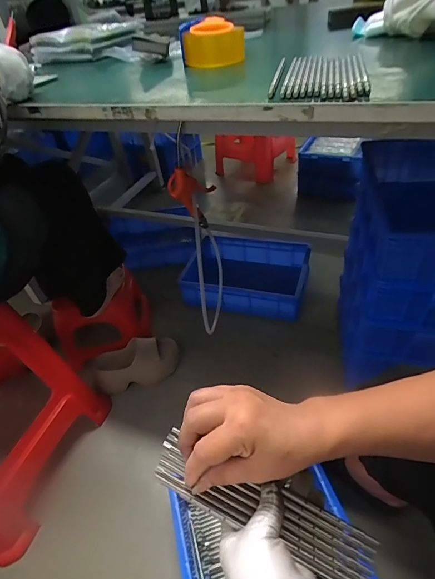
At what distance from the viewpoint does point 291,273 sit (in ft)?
4.54

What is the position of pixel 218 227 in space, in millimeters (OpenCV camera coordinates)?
(5, -236, 1338)

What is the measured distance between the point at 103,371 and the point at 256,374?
0.43 m

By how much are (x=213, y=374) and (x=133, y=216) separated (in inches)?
33.32

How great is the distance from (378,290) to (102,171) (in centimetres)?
154.3

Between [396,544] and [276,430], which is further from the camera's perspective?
[396,544]

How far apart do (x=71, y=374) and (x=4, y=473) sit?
0.739 feet

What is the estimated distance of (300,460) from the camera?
0.29 m

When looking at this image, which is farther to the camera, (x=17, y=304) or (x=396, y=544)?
(x=17, y=304)

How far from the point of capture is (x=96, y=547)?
734mm

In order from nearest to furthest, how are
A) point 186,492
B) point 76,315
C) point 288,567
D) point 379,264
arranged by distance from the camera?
point 288,567 → point 186,492 → point 379,264 → point 76,315

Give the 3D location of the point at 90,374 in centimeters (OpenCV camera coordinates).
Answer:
(-35.1, 23.4, 97.0)

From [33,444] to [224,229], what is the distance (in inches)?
36.00

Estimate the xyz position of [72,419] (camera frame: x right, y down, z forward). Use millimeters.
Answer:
(-345, 309, 833)

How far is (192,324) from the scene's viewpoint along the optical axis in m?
1.14

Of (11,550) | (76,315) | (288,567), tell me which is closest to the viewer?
(288,567)

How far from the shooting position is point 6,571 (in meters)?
0.70

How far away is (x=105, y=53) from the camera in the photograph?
2.758ft

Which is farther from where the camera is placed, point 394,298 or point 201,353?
point 201,353

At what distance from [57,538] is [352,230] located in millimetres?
987

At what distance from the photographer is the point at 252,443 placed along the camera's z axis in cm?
28.7

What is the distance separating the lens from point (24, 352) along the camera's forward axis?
71.9cm

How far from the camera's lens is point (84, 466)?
0.84 metres
